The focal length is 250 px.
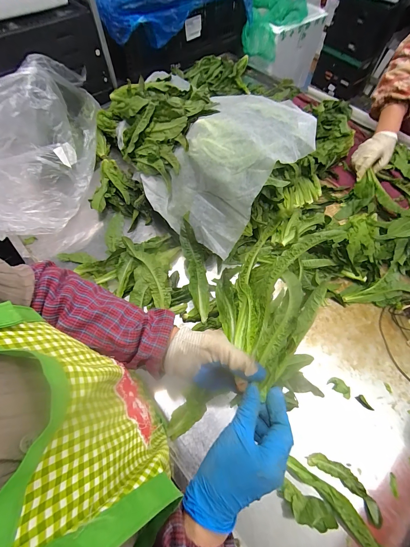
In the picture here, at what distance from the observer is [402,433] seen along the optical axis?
0.477 metres

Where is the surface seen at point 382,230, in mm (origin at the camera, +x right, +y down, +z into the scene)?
(461, -111, 659)

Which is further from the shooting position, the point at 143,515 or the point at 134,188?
the point at 134,188

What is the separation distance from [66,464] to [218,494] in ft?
0.503

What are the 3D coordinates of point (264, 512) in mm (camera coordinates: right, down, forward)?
(101, 406, 432)

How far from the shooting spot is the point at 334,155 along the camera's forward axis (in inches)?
29.89

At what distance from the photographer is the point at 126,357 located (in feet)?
1.093

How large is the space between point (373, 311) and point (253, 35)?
1203 millimetres

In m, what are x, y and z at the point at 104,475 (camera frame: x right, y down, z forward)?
(-0.081, 0.162, 0.204)

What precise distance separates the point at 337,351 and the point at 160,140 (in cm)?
61.1

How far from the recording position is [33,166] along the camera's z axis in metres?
0.572

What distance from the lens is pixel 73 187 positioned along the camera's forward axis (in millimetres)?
656

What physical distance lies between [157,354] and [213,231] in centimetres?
31.9

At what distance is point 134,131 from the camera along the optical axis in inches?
24.52

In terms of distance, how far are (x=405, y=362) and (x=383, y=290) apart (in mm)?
157

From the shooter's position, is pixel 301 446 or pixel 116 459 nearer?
pixel 116 459

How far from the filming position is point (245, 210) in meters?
0.502

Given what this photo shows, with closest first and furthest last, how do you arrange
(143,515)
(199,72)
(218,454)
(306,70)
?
(143,515), (218,454), (199,72), (306,70)

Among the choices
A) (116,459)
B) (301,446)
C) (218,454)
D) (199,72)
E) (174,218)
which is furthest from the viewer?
(199,72)

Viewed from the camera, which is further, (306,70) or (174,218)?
(306,70)

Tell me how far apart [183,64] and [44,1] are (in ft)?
1.710

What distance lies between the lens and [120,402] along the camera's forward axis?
0.271m

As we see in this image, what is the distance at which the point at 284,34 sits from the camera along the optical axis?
1.065 m
